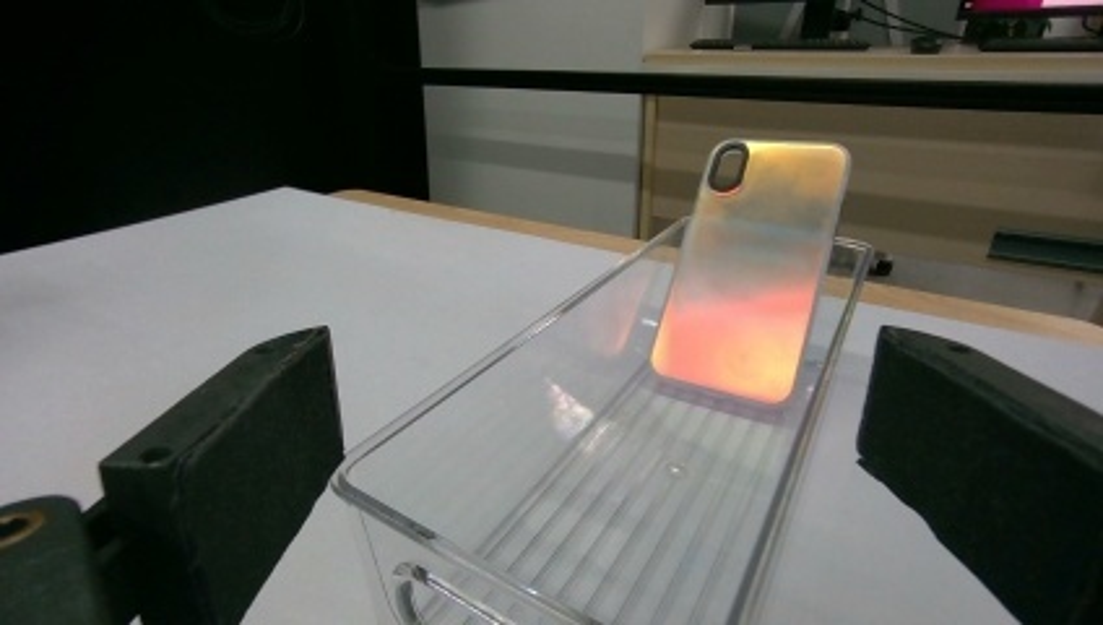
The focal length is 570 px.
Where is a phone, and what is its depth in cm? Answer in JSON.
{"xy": [760, 230], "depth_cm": 29.4}
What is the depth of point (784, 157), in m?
0.303
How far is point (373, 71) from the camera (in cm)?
149.0
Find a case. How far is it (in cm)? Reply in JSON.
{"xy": [568, 493], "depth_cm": 22.7}
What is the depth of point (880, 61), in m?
1.134
